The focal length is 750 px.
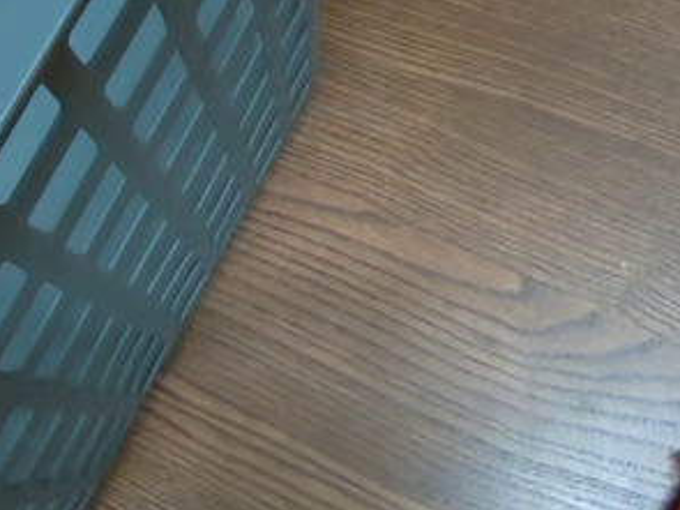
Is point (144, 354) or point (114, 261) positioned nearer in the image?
point (114, 261)

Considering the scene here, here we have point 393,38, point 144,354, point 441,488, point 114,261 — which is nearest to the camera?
point 114,261

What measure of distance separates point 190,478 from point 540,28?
30.0 cm

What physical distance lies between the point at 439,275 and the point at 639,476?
5.29 inches

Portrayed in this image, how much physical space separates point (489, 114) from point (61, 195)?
273mm

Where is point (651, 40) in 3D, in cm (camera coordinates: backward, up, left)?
(-40.8, 11.3, -16.4)

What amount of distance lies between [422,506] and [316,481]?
53mm

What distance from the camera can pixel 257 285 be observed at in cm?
38.9

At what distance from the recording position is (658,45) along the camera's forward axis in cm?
40.7

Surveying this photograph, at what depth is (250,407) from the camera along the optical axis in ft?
1.224

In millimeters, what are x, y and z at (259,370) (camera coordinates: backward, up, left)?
(-378, -59, 41)

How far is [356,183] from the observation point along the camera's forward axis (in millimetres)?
400

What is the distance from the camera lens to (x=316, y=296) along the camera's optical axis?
38.5cm

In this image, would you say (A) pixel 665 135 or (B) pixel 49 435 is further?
(A) pixel 665 135

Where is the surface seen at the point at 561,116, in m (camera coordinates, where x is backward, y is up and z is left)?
(-0.401, 0.072, -0.116)

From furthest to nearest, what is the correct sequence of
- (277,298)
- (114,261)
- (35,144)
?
(277,298), (114,261), (35,144)

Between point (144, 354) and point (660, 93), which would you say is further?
point (660, 93)

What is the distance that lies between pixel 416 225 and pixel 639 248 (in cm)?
11.2

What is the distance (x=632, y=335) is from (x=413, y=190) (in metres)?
0.130

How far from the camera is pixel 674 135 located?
1.289 feet

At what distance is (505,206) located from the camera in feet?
1.279

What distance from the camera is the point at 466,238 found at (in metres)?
0.387

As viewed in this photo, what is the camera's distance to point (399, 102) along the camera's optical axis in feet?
1.344
